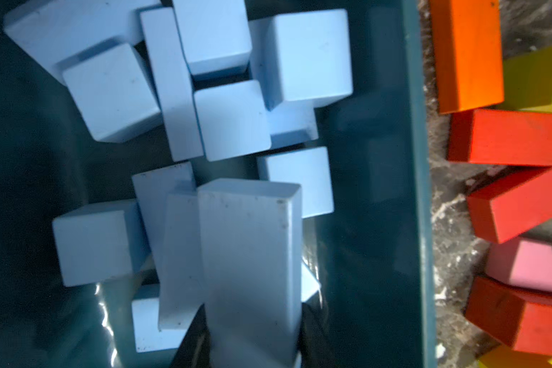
The pink brick @ (527, 263), left or right of the fingertips, and how much?
(1) 7 inches right
(2) 7 inches left
Answer: 1
From the tips of the fingers, how far forward along the approach axis is the pink brick @ (527, 263)? A rough figure will do.
Answer: 2 inches
